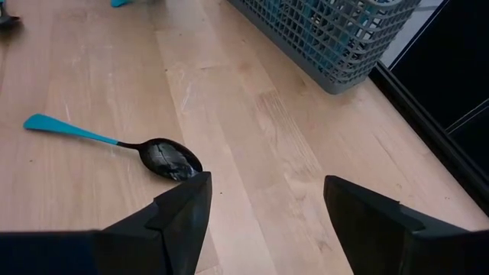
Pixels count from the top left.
> Please say distance from gripper finger tip until the light-blue handle located at 41,122.
Approximately 27.6 cm.
> Distance from the jaw tips to the spoon located at 170,160 along the approach axis?
Roughly 13.0 cm.
> The spoon located at 170,160, left of the hand or right of it?
I'd say left.
